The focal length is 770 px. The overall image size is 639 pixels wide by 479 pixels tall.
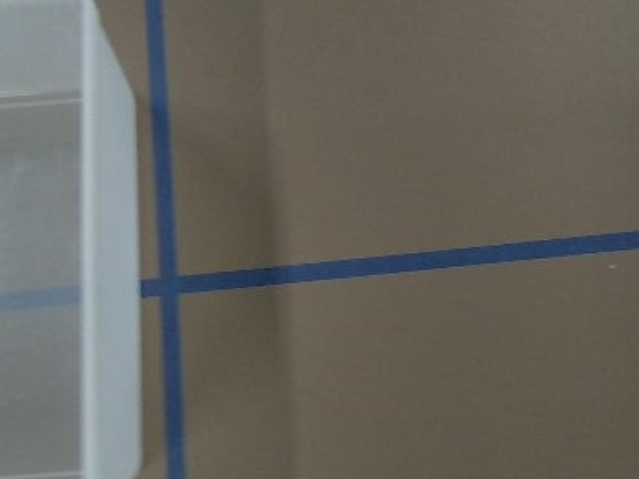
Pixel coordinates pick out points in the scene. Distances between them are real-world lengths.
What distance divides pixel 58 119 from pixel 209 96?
8.6cm

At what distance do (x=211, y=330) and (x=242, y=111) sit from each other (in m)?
0.125

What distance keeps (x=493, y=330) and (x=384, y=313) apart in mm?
60

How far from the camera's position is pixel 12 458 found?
407mm

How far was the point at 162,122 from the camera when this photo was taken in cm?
44.1

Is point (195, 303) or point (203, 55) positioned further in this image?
point (203, 55)

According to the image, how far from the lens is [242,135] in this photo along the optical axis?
1.435 feet

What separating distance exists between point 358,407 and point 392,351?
0.035 metres

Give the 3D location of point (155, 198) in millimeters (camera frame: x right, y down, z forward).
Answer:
(-91, -23, 433)

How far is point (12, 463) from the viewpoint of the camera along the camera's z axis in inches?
16.02

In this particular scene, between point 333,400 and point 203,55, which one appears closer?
point 333,400

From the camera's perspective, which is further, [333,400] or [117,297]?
[333,400]

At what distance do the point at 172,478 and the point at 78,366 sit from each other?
79 millimetres

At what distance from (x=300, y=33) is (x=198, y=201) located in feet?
0.372

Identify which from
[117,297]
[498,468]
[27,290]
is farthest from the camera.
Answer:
[27,290]

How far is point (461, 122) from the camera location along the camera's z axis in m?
0.434

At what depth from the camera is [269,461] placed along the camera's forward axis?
0.402 meters

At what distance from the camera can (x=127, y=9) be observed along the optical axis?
45.5cm

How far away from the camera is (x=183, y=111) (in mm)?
442

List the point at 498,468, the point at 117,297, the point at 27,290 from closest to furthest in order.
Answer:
the point at 117,297 → the point at 498,468 → the point at 27,290

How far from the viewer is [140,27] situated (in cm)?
45.3

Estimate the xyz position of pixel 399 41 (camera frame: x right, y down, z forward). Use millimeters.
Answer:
(46, -113, 445)

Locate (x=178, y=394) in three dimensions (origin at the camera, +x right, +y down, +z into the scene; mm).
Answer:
(-76, 83, 411)
